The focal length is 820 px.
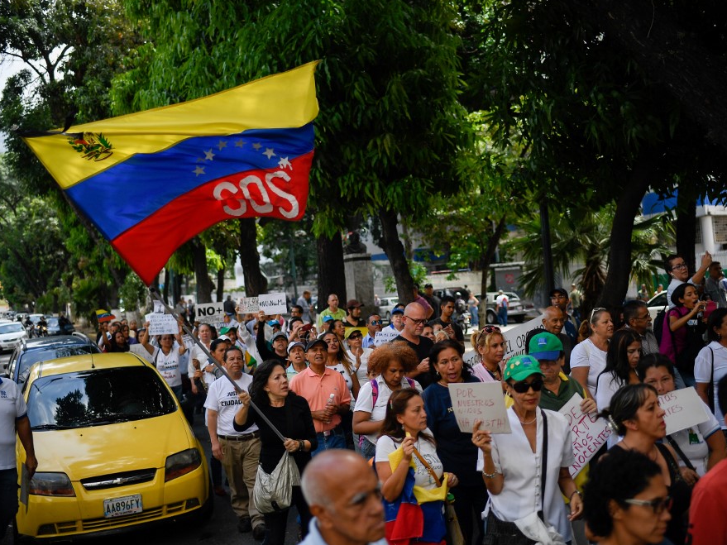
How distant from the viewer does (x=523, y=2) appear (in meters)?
9.39

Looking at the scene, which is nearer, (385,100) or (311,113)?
(311,113)

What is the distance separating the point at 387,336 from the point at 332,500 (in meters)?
6.67

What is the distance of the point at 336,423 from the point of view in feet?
24.1

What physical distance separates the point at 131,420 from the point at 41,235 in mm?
48884

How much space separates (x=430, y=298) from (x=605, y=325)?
8.67 m

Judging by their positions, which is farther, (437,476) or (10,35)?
(10,35)

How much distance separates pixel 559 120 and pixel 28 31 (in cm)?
1731

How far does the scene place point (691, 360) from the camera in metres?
7.98

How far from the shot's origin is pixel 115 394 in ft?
27.5

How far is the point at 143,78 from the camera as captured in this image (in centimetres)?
1789

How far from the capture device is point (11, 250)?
58.1 meters

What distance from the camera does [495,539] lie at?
4.37 metres

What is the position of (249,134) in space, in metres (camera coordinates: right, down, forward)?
(-0.95, -1.15, 6.88)

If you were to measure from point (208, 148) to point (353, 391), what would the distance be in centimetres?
319

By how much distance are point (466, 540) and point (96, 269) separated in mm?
23805

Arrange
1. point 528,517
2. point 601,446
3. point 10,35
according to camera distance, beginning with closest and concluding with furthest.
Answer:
point 528,517, point 601,446, point 10,35

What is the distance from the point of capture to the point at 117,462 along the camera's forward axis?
23.4 ft

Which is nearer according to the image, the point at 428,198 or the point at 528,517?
the point at 528,517

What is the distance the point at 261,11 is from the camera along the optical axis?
1254cm

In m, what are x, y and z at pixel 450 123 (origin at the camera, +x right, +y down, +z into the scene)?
(1.34, -2.30, 12.69)

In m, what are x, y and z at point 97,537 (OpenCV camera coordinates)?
(-2.24, 2.23, 6.93)

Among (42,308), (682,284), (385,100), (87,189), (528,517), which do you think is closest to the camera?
(528,517)
